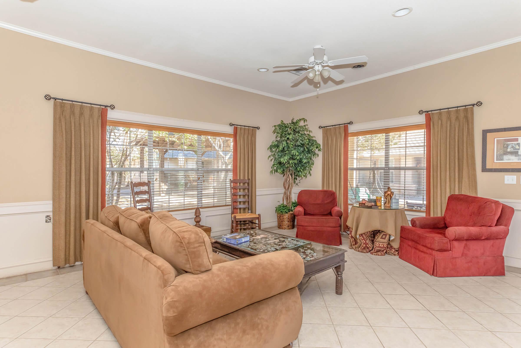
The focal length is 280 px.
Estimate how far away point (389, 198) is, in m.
4.414
